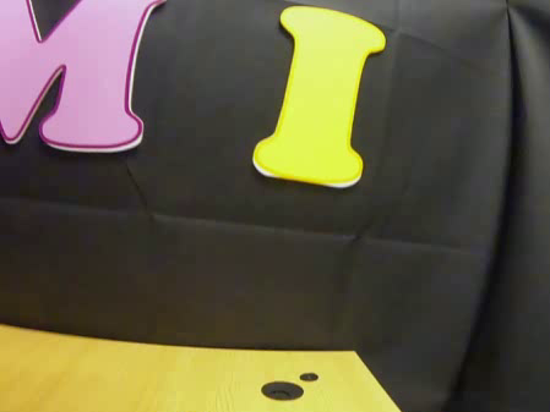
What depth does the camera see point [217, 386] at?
Roughly 452 mm.

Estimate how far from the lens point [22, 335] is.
517 mm or so.

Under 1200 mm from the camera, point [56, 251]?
yes

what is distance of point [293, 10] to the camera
About 531 mm from the camera.

